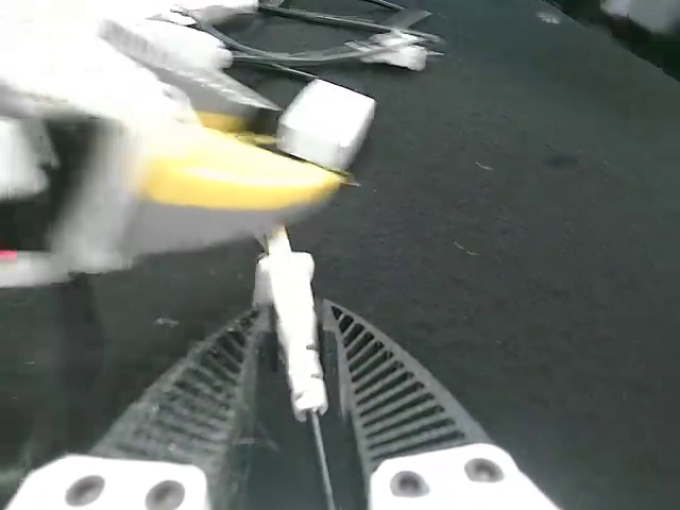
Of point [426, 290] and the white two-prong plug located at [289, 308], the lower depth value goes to the white two-prong plug located at [289, 308].
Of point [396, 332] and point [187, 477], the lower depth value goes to point [187, 477].
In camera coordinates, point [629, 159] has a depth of 11.7 in.
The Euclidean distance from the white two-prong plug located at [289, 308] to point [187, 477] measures 2.1 in.
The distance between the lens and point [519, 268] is 9.4 in.
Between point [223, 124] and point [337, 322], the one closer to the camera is point [337, 322].
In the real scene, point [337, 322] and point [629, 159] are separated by 10.4 in, point to point.
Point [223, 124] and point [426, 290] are 4.8 in apart.
